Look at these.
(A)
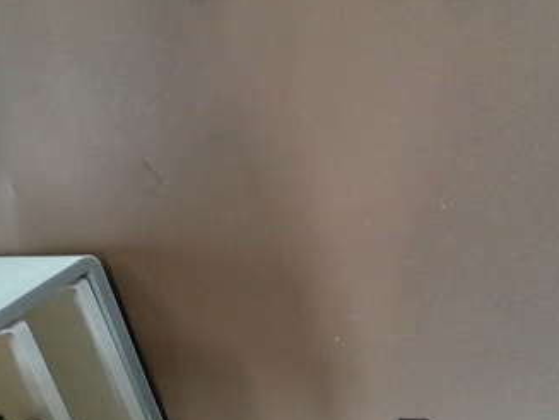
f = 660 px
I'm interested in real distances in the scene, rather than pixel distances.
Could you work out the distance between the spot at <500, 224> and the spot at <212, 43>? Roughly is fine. 196 millimetres
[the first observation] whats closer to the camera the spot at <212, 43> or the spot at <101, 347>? the spot at <212, 43>
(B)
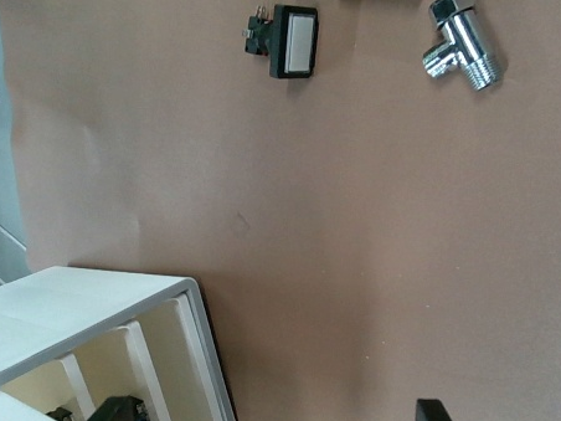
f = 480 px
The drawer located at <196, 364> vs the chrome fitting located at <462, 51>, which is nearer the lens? the chrome fitting
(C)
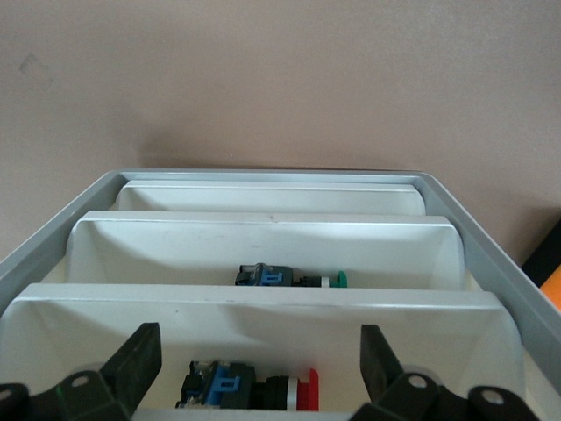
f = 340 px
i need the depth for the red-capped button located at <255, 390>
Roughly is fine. 191 millimetres
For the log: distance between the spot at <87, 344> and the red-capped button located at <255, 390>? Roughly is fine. 98 millimetres
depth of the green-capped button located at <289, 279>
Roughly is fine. 236 millimetres
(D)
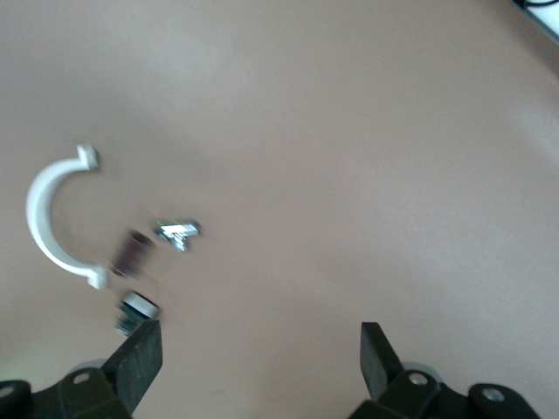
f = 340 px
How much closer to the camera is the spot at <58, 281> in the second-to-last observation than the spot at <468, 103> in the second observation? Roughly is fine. 101 millimetres
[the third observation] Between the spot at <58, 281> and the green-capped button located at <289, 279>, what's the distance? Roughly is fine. 146 millimetres
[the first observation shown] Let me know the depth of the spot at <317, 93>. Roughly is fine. 373 millimetres
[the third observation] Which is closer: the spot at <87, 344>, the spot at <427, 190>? the spot at <87, 344>
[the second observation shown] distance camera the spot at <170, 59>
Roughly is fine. 488 millimetres
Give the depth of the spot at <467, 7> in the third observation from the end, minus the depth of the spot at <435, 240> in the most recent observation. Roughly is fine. -197 millimetres
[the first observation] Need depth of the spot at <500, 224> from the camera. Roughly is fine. 343 millimetres
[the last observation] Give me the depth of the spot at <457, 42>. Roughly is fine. 439 millimetres
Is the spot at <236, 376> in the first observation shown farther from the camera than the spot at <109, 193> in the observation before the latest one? yes
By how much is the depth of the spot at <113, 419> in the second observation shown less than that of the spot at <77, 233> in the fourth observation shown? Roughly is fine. 363 millimetres
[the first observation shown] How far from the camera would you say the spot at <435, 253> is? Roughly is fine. 371 millimetres
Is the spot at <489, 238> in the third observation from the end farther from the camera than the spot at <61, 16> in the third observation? yes
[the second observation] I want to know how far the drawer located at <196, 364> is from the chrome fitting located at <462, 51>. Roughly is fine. 432 millimetres
